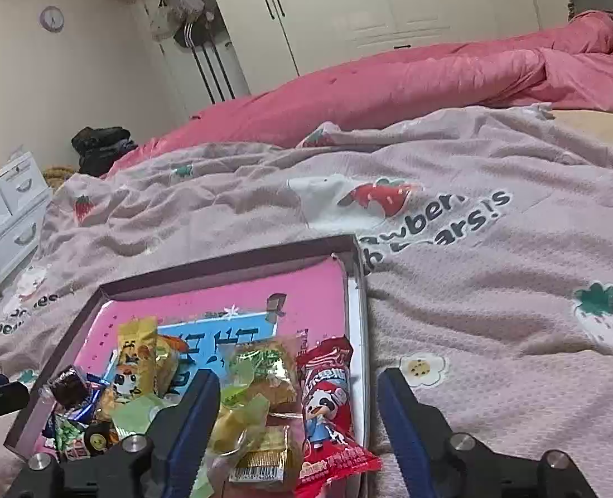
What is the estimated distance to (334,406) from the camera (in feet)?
0.50

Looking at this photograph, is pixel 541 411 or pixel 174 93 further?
pixel 174 93

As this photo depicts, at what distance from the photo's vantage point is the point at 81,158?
1.90 m

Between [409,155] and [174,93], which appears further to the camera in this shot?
[174,93]

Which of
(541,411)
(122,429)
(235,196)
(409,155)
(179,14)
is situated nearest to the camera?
(541,411)

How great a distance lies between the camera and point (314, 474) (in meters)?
0.12

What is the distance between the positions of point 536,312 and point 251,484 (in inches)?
7.96

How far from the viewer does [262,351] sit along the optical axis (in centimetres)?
20.8

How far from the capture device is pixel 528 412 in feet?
0.45

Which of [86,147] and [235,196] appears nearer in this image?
[235,196]

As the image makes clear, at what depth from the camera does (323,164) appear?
0.47 metres

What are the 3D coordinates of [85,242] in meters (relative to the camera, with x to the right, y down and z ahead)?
(-0.405, -0.023, 0.537)

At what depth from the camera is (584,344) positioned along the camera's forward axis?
156mm

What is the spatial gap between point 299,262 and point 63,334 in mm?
292

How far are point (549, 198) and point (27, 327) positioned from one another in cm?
65.0

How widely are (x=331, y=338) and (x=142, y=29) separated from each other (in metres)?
3.70

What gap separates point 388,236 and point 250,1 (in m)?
2.58

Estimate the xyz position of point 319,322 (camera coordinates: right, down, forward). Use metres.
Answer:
(0.010, 0.055, 0.256)

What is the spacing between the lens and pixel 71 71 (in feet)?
5.99

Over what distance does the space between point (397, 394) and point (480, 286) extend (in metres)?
0.16

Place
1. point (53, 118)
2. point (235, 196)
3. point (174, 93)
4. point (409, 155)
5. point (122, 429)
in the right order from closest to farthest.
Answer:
point (122, 429) → point (409, 155) → point (235, 196) → point (53, 118) → point (174, 93)

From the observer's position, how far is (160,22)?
258.1 centimetres

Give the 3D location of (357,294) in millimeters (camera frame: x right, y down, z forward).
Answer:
(40, 35, 264)
